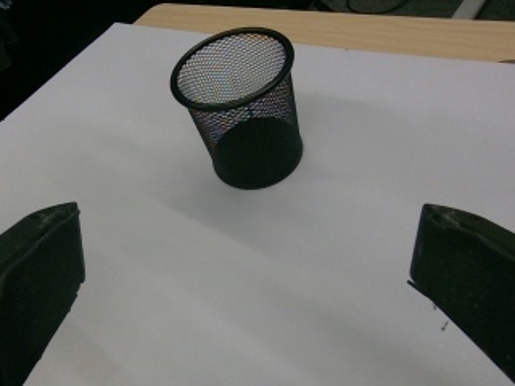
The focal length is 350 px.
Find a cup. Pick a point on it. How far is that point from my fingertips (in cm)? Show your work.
Where the fingertips would meet: pixel (242, 212), depth ≈ 11.2 cm
Cup: pixel (230, 76), depth ≈ 29.8 cm
Ahead = object depth - fingertip depth = 29.8 - 11.2 = 18.6 cm
Right of the fingertips ≈ 0.5 cm
Down from the fingertips ≈ -10.6 cm
Distance = √(ahead² + right² + down²) = √(18.6² + 0.5² + (-10.6)²) = 21.4 cm
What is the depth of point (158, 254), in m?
0.289
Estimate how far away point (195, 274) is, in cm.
26.9
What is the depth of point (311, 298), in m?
0.233
